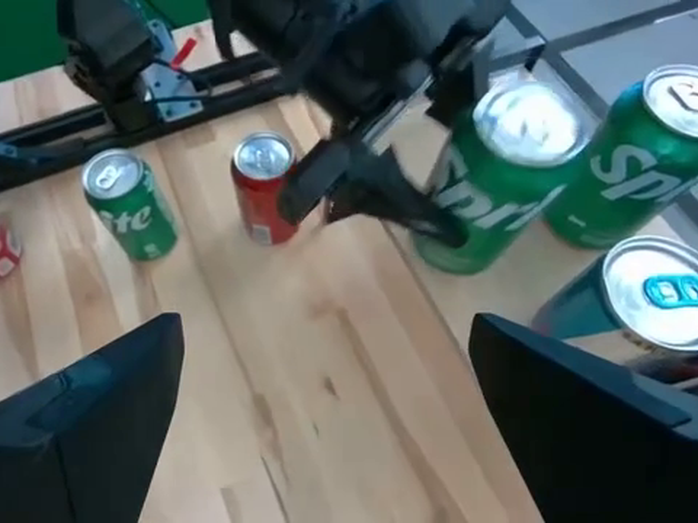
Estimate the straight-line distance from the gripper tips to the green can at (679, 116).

25.6 centimetres

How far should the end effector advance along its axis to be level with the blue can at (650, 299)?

8.1 centimetres

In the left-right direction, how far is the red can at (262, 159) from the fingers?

4.2 centimetres to the left

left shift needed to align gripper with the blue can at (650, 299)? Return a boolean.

false

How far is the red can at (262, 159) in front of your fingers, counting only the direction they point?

33.6 centimetres

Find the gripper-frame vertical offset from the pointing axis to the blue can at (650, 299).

2.8 centimetres down

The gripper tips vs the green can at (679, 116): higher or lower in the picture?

lower

